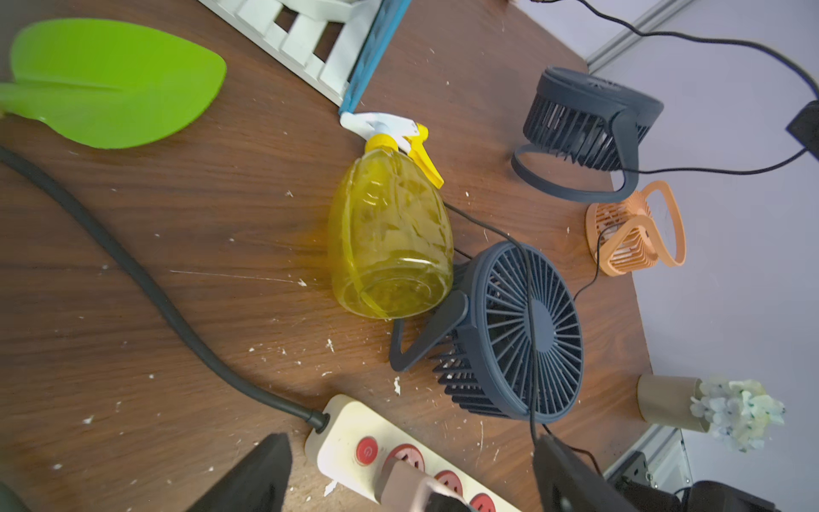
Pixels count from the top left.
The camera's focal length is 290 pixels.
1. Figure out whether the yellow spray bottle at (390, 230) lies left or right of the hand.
left
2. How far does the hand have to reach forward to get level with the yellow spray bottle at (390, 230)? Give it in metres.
0.107 metres
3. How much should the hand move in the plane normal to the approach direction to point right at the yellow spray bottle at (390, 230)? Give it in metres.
left 0.011 metres and up 0.031 metres
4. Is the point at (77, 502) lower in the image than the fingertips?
yes
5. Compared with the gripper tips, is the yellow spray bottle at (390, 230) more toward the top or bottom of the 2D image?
top
